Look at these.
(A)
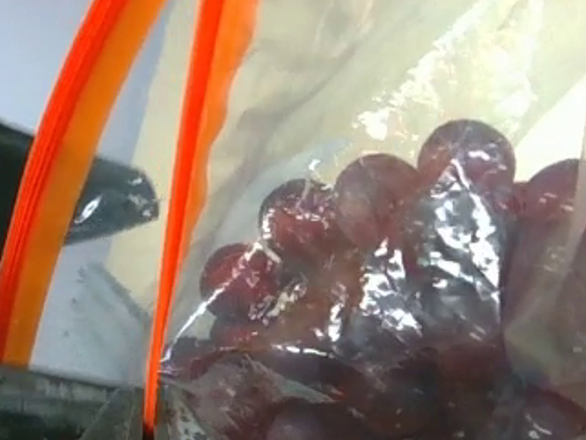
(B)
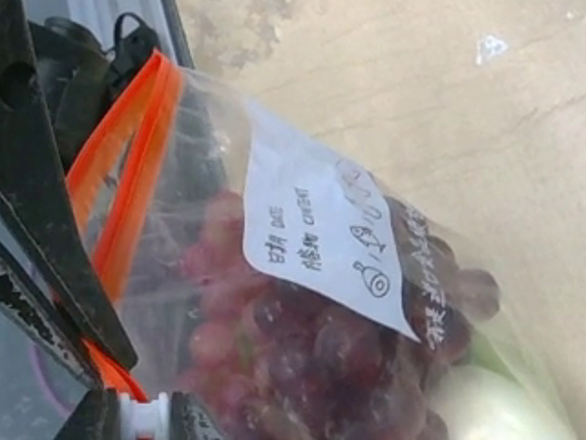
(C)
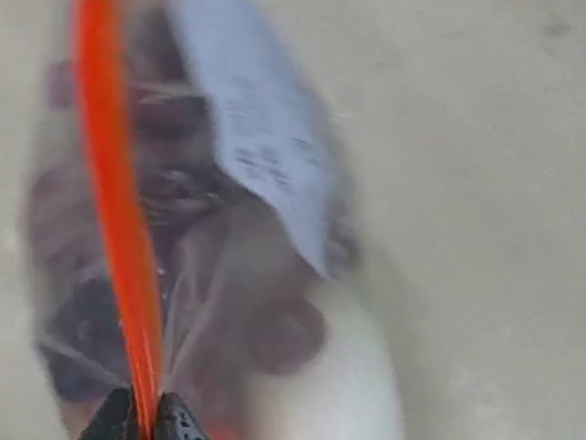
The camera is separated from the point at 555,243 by 0.39 m.
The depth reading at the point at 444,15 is 0.42 m.
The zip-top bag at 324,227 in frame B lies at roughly 0.26 m from the camera.
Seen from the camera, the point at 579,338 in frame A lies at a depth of 0.17 m.
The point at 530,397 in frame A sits 0.17 m from the camera.
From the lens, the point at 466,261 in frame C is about 0.40 m away.
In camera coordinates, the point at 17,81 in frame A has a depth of 0.63 m.
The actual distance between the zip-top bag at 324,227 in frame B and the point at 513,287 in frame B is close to 0.19 m.
